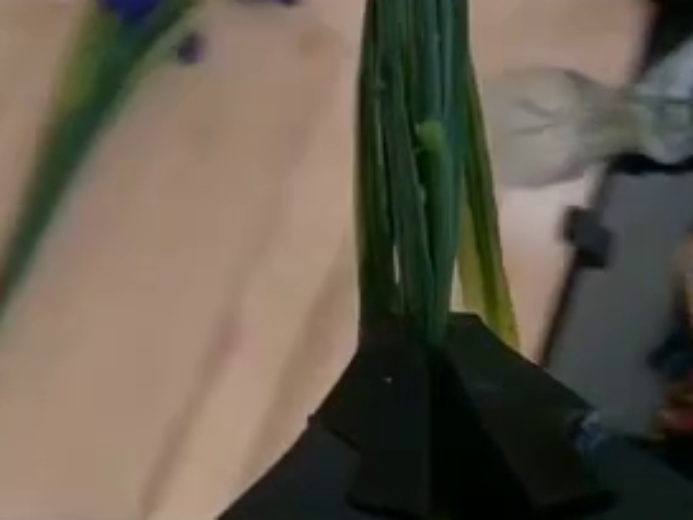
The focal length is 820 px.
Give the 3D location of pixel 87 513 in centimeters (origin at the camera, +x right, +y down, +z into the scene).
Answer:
(-11.8, 11.5, 37.9)

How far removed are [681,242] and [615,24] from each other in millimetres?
1825

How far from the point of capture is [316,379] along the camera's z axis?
17.87 inches

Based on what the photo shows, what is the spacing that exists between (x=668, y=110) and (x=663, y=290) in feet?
6.392

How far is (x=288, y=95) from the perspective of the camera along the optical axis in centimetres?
43.4

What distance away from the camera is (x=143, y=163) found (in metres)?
0.387

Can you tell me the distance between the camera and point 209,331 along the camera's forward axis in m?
0.412

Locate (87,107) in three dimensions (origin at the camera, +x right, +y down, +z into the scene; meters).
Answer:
(-0.113, -0.067, 0.356)

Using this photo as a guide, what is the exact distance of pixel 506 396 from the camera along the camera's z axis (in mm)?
81

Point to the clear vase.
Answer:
(559, 123)

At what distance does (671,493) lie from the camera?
2.46 inches

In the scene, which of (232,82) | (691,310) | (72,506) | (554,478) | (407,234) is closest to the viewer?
(554,478)

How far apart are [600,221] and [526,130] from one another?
0.486 feet

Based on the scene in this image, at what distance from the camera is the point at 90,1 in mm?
366

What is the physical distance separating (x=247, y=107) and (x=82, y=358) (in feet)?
0.484

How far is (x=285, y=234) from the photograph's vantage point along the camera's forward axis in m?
0.437

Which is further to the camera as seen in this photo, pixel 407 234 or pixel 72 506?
pixel 72 506

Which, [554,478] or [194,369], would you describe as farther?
[194,369]
